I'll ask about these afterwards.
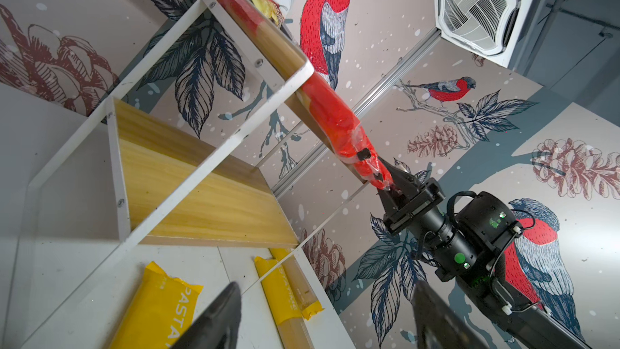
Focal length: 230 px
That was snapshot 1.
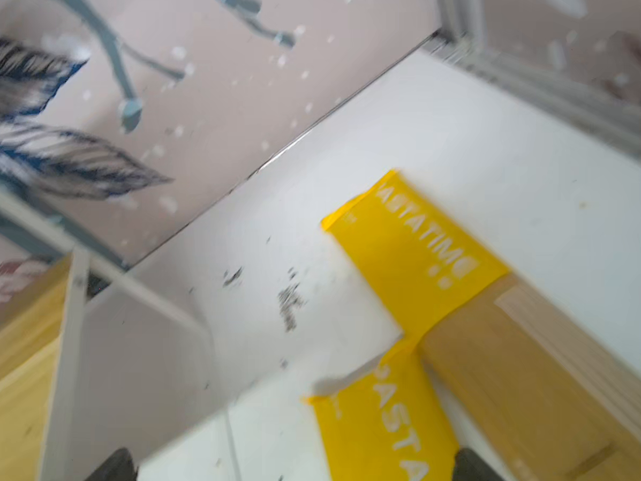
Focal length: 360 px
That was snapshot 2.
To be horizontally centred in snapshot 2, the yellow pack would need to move left.
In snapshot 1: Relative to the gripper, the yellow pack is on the left.
